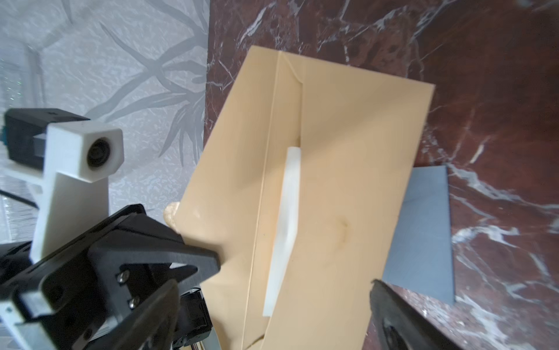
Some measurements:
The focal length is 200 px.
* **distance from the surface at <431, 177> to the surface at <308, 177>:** 0.118 metres.
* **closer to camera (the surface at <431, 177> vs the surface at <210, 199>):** The surface at <210, 199>.
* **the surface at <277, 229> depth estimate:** 0.146 metres.
